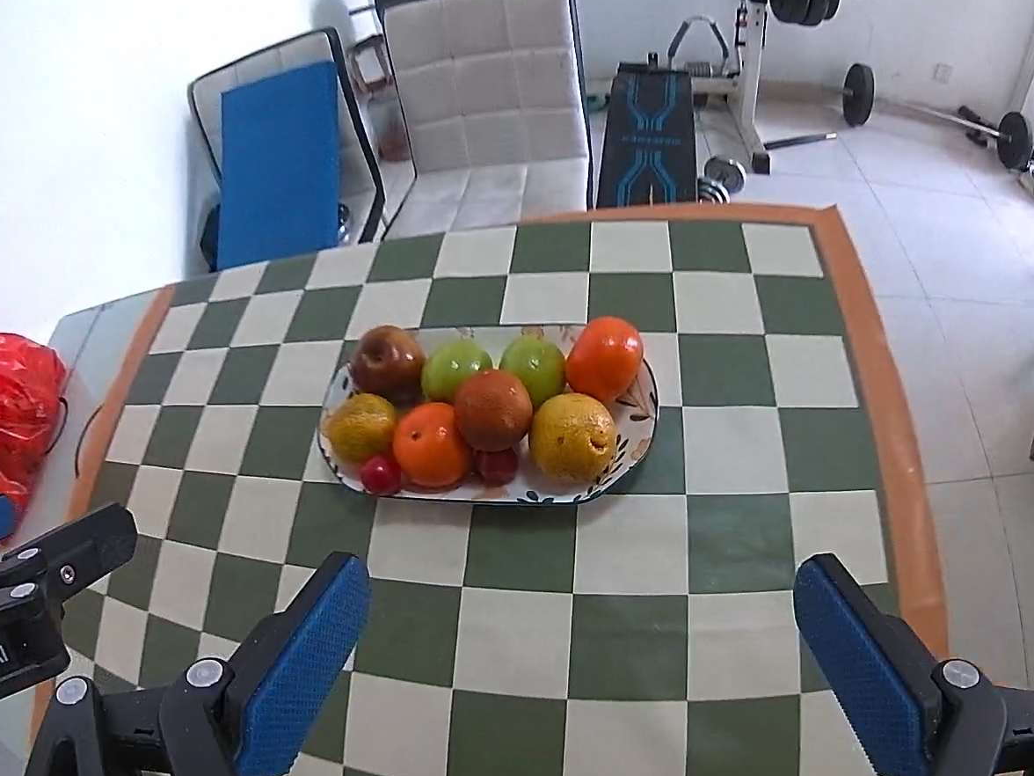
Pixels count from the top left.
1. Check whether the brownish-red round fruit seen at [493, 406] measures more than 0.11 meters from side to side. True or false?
False
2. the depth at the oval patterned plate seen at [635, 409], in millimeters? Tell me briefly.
The camera is separated from the oval patterned plate seen at [635, 409] by 410 millimeters.
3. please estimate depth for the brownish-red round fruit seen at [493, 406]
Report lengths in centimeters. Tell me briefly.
The z-distance from the camera to the brownish-red round fruit seen at [493, 406] is 34.6 centimeters.
